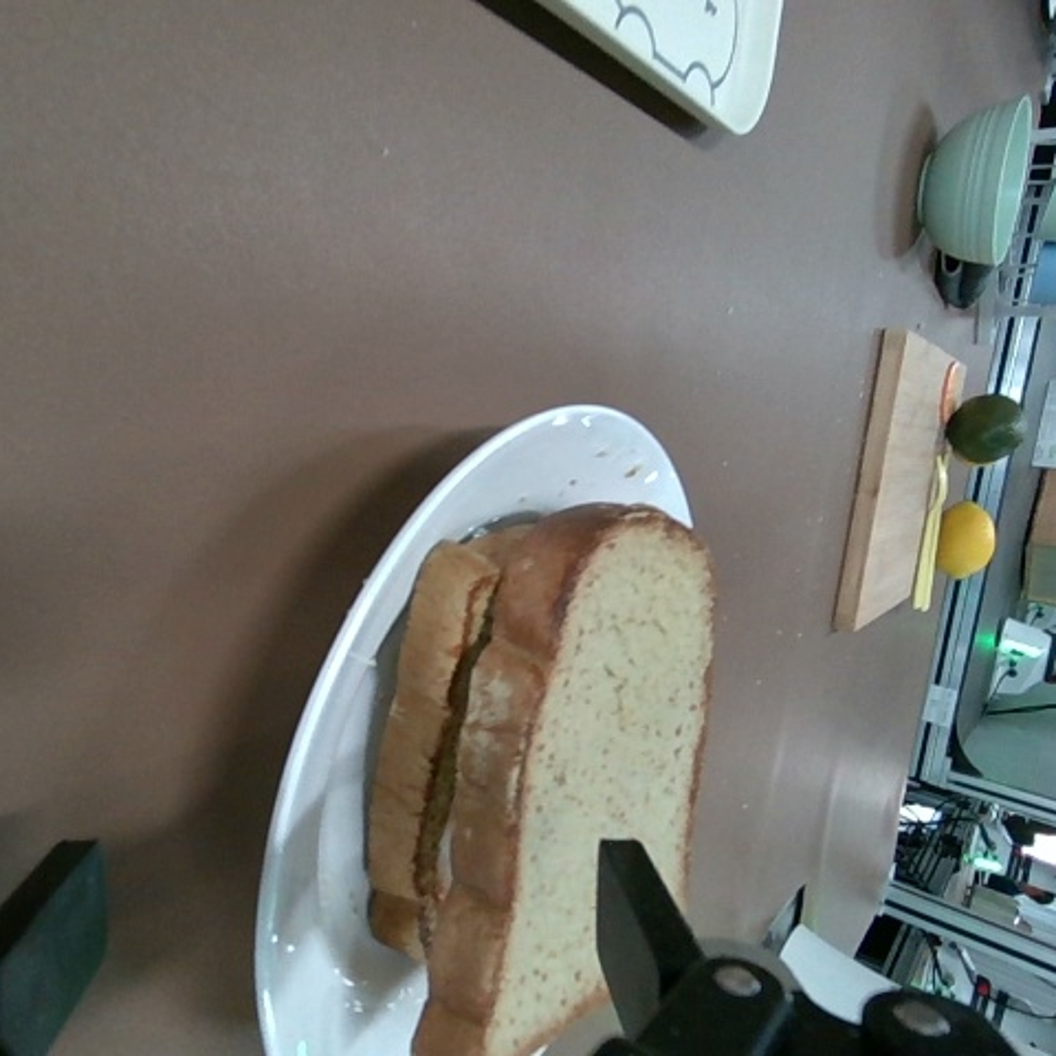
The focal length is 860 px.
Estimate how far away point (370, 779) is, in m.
0.217
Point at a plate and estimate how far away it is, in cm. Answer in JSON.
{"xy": [337, 995], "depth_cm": 22.8}
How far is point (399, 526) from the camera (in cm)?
23.5
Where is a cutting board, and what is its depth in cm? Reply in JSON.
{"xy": [918, 379], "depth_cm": 69.5}
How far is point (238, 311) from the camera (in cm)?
18.2
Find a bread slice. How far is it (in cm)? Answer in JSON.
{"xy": [590, 680], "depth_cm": 20.6}
